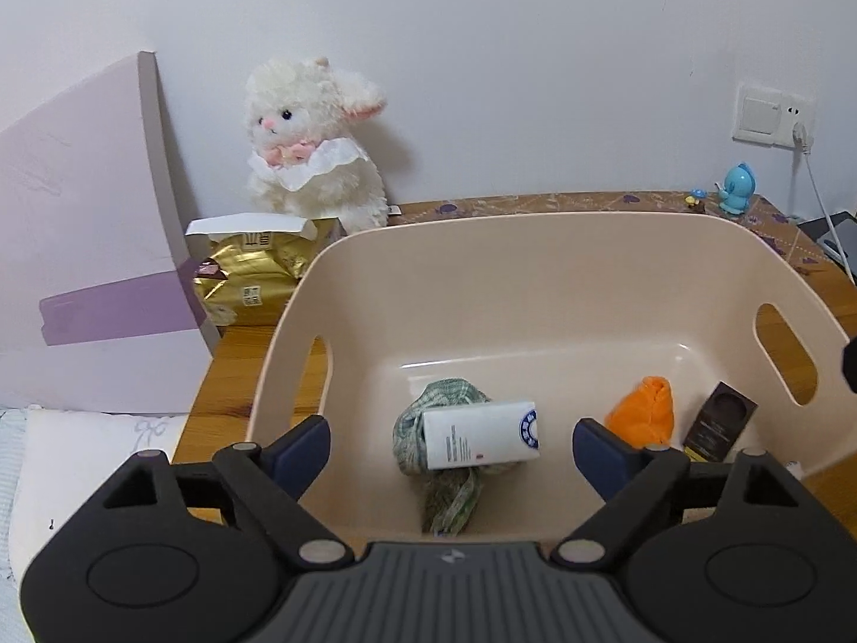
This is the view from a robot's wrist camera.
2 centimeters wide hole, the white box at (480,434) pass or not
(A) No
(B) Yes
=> (A)
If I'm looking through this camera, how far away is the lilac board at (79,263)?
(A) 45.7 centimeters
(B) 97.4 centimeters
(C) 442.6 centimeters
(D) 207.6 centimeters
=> (A)
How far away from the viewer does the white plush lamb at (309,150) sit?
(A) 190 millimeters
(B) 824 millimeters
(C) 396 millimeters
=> (C)
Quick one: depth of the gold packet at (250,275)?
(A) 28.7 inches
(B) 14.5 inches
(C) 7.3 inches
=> (B)
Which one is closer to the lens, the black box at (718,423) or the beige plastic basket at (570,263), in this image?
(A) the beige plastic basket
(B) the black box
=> (B)
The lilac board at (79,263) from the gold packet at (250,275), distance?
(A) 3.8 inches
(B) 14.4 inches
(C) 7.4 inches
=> (B)
